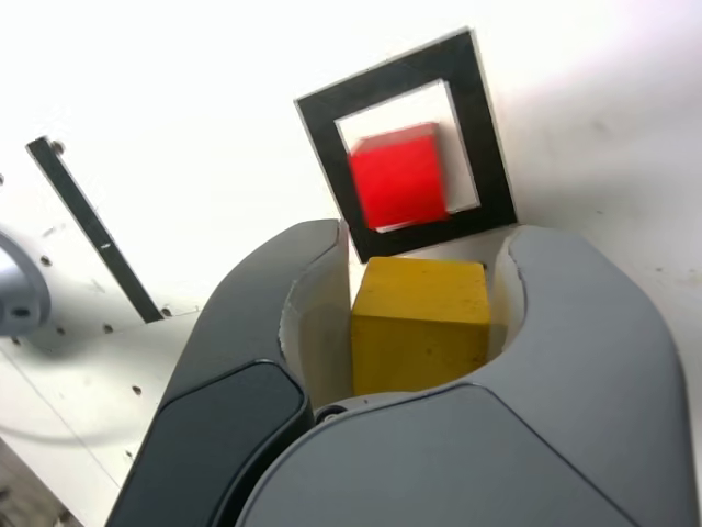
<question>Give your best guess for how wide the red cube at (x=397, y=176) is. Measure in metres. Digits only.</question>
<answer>0.041</answer>
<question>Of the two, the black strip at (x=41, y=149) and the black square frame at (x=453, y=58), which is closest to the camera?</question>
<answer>black square frame</answer>
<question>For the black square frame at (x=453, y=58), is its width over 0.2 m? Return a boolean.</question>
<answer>False</answer>
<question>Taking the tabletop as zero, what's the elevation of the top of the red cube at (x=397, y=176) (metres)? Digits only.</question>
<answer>0.041</answer>
